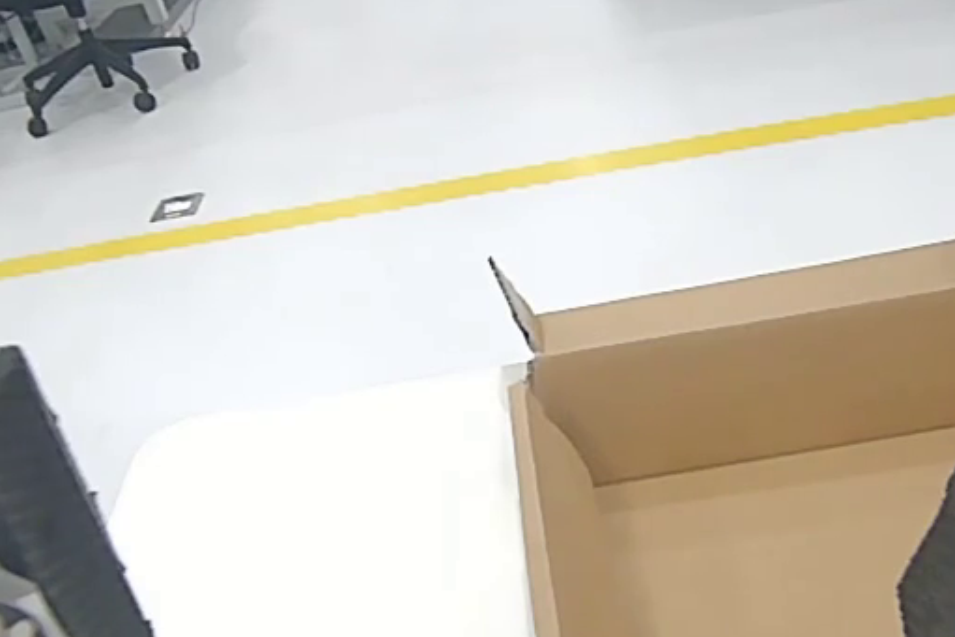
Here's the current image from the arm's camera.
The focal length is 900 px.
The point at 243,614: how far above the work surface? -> Roughly 0.0 cm.
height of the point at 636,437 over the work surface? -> Roughly 3.1 cm.
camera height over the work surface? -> Roughly 31.6 cm.
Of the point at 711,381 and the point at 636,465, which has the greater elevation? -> The point at 711,381.
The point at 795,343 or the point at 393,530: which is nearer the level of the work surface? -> The point at 393,530.
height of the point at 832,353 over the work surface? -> Roughly 5.4 cm.
